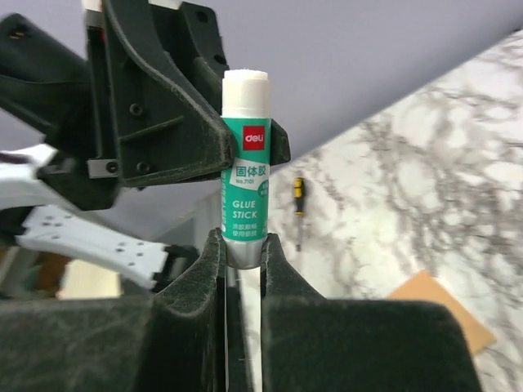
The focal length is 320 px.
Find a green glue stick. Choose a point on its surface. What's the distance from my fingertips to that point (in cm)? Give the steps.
Where the fingertips would meet: pixel (251, 240), depth ≈ 14.9 cm
Green glue stick: pixel (246, 102), depth ≈ 11.2 cm
Forward = object depth − fingertip depth = 11.2 − 14.9 = -3.7 cm
Right of the fingertips ≈ 0.0 cm
Down from the fingertips ≈ -5.3 cm
Straight-line distance = √(forward² + right² + down²) = √((-3.7)² + 0.0² + (-5.3)²) = 6.5 cm
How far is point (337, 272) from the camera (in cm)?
50.1
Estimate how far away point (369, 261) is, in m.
0.483
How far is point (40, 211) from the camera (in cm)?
44.8
